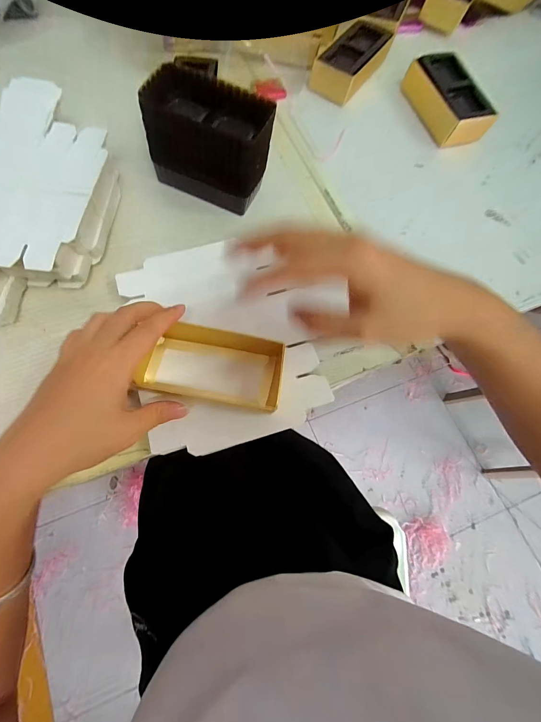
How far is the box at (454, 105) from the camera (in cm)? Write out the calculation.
Edges: (417, 57), (476, 141)
Real size: about 12.7 cm
Apparent size = sqrt((476 - 417)^2 + (141 - 57)^2) = 103 px
Focal length: about 310 px
Distance = focal length * real size / apparent size = 310 * 12.7 / 103 = 38.2 cm
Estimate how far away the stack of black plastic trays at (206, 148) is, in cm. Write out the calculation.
Edges: (137, 98), (269, 154)
Real size: about 14.3 cm
Apparent size = sqrt((269 - 137)^2 + (154 - 98)^2) = 143 px
Distance = focal length * real size / apparent size = 310 * 14.3 / 143 = 31.0 cm
